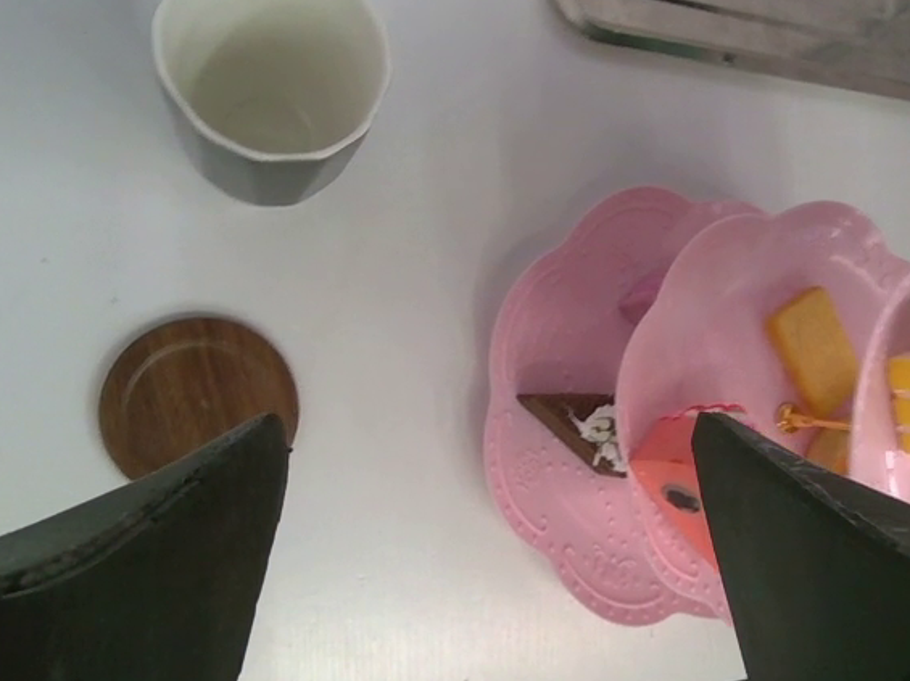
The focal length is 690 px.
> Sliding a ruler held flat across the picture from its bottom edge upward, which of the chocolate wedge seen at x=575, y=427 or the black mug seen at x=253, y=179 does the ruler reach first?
The chocolate wedge
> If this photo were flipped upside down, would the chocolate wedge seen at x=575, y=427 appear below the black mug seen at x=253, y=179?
No
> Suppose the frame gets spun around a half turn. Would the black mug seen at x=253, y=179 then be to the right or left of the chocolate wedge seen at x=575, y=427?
Right
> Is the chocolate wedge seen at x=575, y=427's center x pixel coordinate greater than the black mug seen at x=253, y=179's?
Yes
